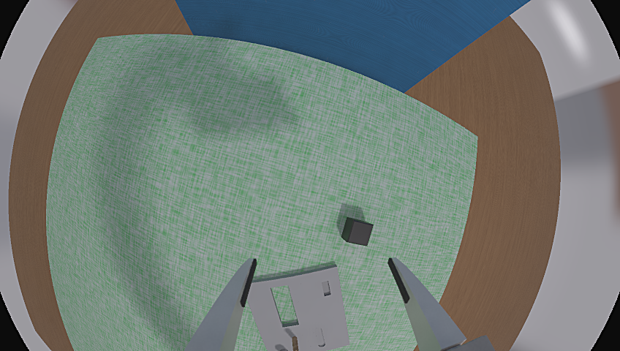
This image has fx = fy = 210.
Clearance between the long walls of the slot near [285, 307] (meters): 0.025m
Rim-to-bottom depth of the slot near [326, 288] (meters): 0.005m
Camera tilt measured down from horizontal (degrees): 82°
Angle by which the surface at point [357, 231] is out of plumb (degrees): 90°
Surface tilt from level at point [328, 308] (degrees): 0°
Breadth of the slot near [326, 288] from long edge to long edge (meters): 0.010m
